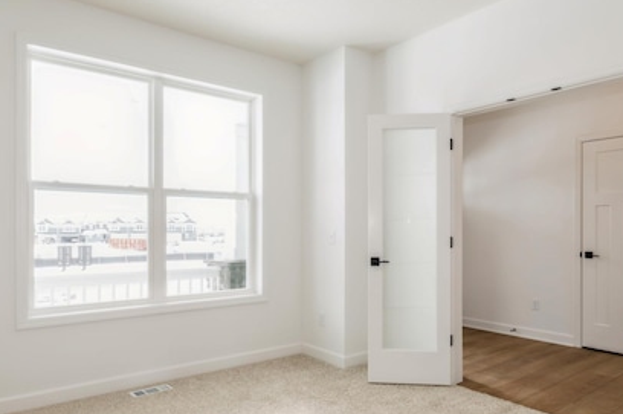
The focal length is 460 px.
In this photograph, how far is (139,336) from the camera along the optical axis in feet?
11.7

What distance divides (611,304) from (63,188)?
17.0ft

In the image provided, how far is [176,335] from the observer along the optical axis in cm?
377

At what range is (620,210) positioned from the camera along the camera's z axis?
472 centimetres

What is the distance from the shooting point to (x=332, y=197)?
431cm

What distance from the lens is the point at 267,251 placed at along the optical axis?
438 cm

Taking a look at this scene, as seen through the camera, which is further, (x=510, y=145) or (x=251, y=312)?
(x=510, y=145)

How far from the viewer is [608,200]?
4.78 meters

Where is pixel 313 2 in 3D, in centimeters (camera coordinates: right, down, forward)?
(1, -148, 350)

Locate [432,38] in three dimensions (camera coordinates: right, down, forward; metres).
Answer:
(1.02, -1.40, 4.03)

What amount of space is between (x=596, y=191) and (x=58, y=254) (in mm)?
5075

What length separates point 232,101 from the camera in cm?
442

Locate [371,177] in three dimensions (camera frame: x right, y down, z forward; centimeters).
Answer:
(50, -23, 385)

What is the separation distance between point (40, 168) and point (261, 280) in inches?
80.9

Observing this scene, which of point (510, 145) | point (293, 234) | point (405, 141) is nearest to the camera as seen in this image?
point (405, 141)

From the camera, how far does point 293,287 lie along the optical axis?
14.9ft

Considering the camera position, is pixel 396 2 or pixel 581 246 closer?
pixel 396 2

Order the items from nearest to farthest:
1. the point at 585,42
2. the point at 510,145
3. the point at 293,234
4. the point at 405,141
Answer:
the point at 585,42, the point at 405,141, the point at 293,234, the point at 510,145

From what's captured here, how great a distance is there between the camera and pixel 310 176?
457 centimetres

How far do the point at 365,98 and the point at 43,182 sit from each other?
2.81 m

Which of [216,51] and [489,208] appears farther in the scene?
[489,208]

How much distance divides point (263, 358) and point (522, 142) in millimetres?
3823

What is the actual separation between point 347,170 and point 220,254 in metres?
1.40
